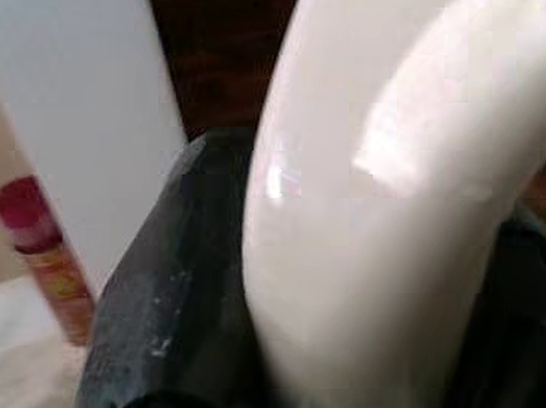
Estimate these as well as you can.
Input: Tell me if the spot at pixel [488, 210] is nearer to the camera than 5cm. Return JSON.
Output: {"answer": false}
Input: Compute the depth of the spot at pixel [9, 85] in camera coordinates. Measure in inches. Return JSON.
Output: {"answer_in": 20}
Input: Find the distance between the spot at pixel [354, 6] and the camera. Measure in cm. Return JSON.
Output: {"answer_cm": 8}
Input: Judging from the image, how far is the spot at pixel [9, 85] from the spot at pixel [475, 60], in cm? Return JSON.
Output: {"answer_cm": 50}
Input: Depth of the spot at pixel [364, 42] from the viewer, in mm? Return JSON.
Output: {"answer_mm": 85}
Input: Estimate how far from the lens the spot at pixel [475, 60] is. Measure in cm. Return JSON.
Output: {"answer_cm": 8}
